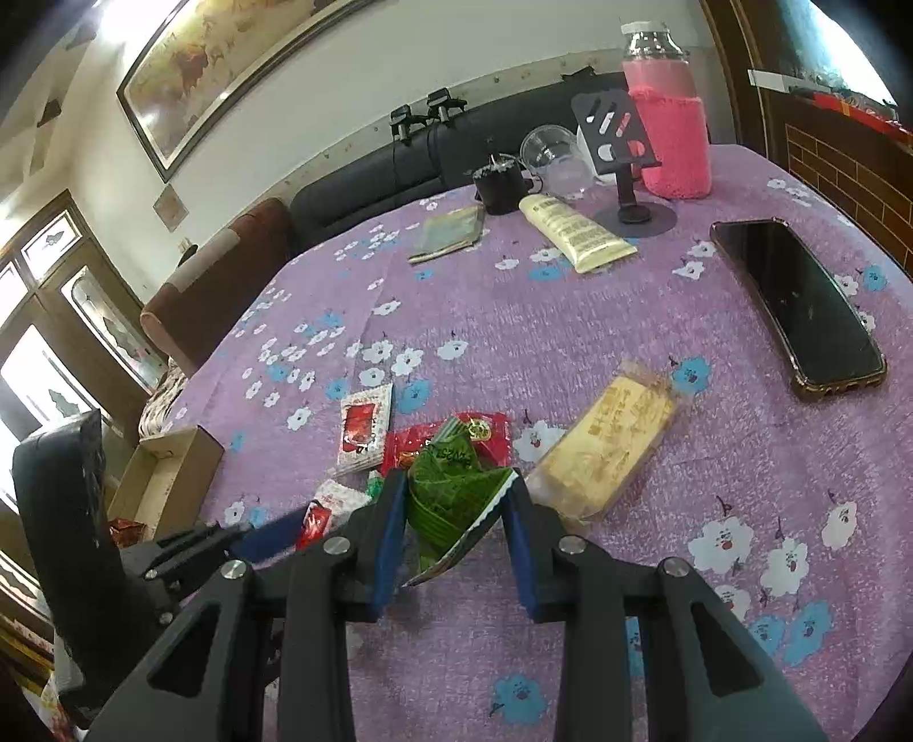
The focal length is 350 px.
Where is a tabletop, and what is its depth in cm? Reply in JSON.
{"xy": [572, 342], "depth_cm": 19.6}
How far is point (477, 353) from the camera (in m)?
0.23
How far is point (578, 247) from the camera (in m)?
0.24
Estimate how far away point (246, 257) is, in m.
1.34
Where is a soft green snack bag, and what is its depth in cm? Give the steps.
Pixel: (457, 495)
Edges: (408, 480), (479, 539)
Span in pixels = sqrt((479 - 408)**2 + (539 - 480)**2) = 92 px
Real span ~ 3.1 cm
Distance from the camera = focal length * real span / span in pixels = 350 * 3.1 / 92 = 11.8 cm
